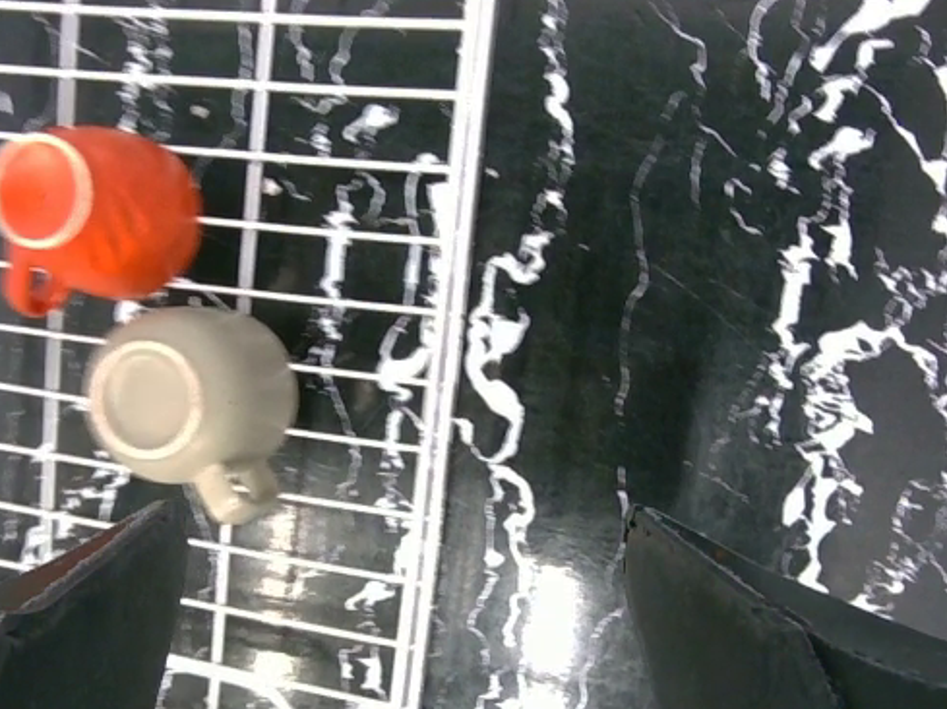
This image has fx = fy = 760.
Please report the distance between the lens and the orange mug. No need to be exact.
256 mm

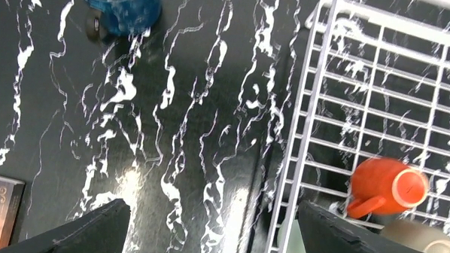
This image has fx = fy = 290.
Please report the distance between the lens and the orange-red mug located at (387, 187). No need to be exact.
292 mm

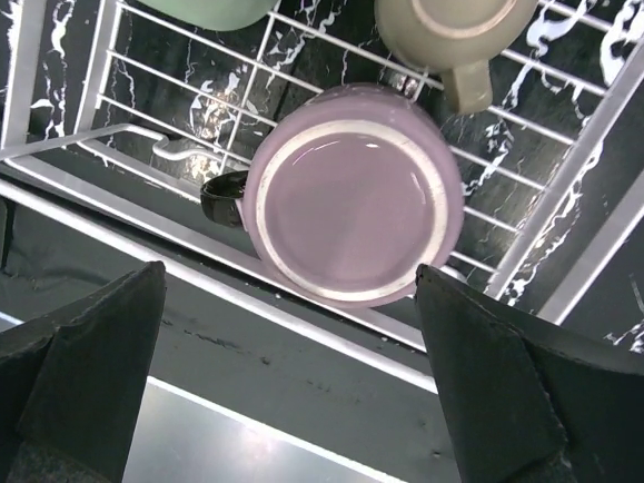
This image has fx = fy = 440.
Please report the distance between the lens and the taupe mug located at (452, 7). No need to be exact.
162 mm

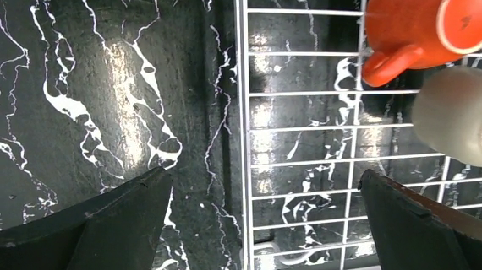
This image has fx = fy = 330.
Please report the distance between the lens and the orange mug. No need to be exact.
169 mm

